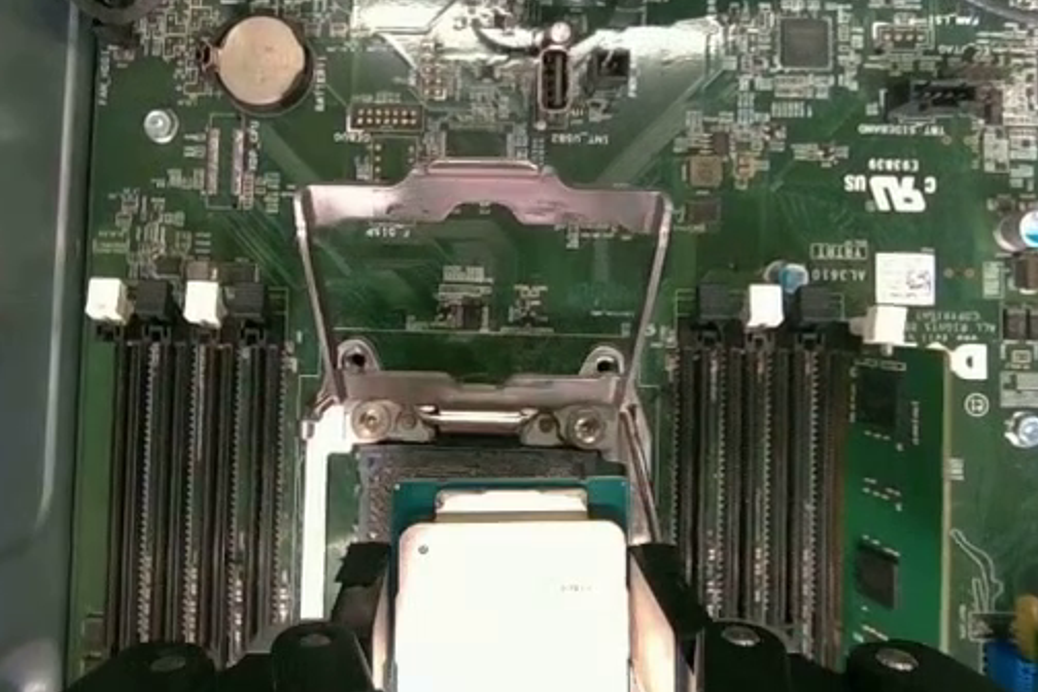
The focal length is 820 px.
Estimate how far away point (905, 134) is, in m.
0.183
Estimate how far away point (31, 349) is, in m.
0.169
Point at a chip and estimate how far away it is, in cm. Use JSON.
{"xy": [806, 36], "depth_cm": 18.4}
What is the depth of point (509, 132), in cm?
18.5
